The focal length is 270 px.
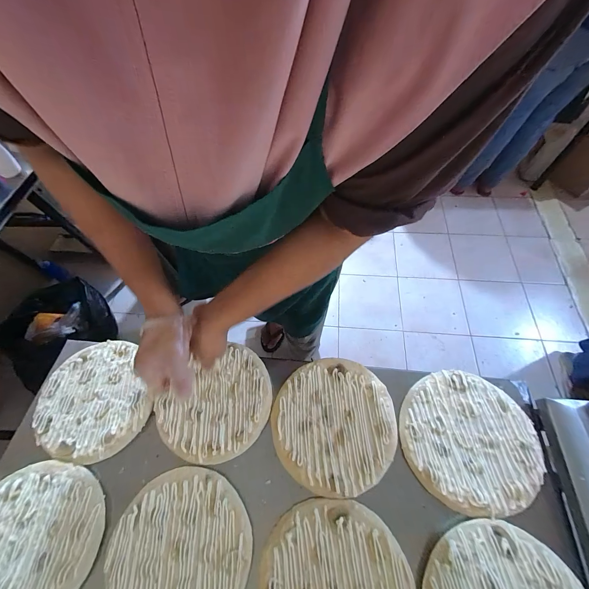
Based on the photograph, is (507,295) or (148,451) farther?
(507,295)

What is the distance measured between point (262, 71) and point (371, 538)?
52.3 cm

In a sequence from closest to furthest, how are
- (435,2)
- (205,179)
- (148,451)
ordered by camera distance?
(435,2) < (205,179) < (148,451)

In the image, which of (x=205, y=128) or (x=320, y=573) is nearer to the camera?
(x=205, y=128)

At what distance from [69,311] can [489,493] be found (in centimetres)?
152.0

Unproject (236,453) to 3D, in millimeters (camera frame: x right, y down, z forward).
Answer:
(-95, 258, 433)

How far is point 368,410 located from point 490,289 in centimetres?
132.5

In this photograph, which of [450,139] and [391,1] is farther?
[450,139]

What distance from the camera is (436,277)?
1413 millimetres

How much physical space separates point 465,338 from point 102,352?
1364mm

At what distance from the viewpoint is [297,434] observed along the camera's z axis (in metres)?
0.440

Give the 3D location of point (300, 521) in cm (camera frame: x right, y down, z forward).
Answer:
(0.9, 33.3, 39.2)

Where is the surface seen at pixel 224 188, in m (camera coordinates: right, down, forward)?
(-0.042, -0.064, 0.161)

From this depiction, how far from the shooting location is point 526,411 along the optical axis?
0.448 m

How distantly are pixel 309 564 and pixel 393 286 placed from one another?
1206mm

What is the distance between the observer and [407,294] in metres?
1.362

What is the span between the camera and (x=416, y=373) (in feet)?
1.714

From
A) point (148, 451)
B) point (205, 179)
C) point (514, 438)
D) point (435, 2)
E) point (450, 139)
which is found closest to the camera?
point (435, 2)

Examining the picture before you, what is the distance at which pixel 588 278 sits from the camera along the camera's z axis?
1.324m

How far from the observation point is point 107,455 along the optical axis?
1.462ft

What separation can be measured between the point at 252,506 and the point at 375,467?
7.90 inches

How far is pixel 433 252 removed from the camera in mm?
1514

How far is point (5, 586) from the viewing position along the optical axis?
36.3cm
